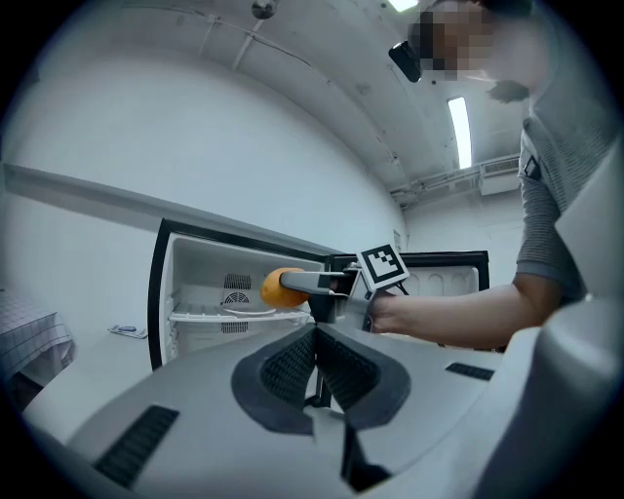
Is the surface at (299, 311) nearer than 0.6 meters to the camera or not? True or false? True.
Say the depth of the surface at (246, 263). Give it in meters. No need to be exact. Approximately 0.48 meters.
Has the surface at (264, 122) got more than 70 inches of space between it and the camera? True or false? False.
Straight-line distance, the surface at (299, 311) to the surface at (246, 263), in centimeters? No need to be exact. About 24 centimeters, straight-line.
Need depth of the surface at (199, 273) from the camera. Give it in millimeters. The surface at (199, 273) sits about 376 millimeters away.
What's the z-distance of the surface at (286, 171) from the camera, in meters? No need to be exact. Estimated at 1.17 meters.
